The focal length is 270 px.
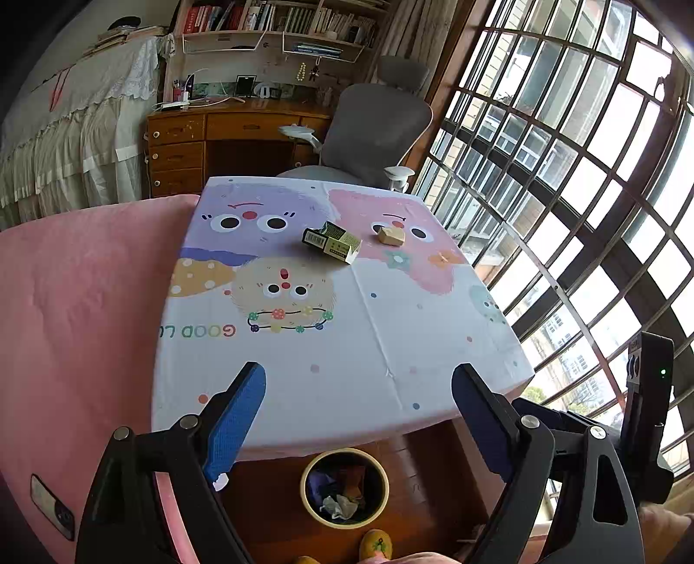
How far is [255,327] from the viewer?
353 millimetres

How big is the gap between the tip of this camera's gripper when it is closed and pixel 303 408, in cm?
21.1

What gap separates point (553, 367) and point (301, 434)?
3.242 ft

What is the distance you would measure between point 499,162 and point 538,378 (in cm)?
92.3

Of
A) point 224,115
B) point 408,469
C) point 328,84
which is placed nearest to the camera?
point 408,469

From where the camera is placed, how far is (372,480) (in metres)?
0.678

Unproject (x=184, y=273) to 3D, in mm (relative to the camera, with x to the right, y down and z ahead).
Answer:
(-281, -31, 373)

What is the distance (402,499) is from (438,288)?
875mm

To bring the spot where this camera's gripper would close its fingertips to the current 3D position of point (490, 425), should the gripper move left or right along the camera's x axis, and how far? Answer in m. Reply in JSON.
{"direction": "right", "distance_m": 0.046}

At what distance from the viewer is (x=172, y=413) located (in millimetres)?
243

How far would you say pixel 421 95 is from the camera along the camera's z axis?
3.669 feet

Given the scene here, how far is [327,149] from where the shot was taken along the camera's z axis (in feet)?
4.449

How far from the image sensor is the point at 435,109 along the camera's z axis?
3.759 feet

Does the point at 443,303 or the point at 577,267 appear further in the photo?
the point at 577,267

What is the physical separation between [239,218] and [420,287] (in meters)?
0.385

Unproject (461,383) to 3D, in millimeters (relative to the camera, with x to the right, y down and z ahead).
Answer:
(43, 36, 97)

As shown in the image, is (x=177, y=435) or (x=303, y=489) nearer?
(x=177, y=435)

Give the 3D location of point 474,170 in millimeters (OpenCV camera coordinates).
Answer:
(568, -579, 1075)

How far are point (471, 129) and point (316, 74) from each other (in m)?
1.265

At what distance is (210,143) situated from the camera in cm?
127.2

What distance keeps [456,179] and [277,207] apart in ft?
3.299

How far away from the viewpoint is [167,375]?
10.60 inches

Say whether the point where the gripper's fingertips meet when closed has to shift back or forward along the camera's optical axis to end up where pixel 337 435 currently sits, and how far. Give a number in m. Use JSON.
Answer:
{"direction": "forward", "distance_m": 0.160}

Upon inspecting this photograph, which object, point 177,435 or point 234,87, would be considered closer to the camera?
point 177,435

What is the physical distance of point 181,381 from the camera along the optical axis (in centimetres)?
27.2

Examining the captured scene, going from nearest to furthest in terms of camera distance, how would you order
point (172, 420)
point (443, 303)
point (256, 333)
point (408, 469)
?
1. point (172, 420)
2. point (256, 333)
3. point (443, 303)
4. point (408, 469)

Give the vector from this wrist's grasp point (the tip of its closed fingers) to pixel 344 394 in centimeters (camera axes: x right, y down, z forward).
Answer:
(-1.3, 9.6, 19.7)
